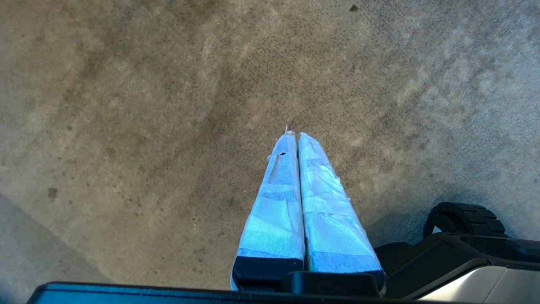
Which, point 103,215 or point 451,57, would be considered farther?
point 103,215

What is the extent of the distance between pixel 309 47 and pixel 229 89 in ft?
0.531

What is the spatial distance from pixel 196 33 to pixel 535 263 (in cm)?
56.4

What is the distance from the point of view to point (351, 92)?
0.494 metres

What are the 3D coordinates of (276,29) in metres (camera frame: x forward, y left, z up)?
(0.476, -0.012, 0.221)

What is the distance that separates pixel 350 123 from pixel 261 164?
0.183m

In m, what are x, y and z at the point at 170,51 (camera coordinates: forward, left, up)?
(0.483, 0.178, 0.187)

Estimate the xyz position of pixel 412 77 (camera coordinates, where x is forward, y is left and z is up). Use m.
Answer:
(0.488, -0.258, 0.143)

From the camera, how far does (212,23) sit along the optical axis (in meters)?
0.475

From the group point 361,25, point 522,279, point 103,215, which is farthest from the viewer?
point 103,215

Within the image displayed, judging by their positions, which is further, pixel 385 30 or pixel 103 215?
pixel 103 215

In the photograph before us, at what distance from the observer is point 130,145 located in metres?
0.514

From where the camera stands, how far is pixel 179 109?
1.645 feet

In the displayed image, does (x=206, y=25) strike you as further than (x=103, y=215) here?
No

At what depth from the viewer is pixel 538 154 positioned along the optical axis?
1.679 ft

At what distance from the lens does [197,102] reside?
19.64 inches

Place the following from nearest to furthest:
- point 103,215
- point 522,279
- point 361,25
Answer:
point 522,279
point 361,25
point 103,215

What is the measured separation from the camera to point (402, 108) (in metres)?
0.498

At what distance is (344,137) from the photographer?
20.05 inches

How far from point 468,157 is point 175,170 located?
1.844 feet

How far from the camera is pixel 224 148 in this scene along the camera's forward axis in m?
0.514

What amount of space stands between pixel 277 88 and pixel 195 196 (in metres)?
0.259

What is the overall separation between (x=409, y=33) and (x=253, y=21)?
0.897 ft
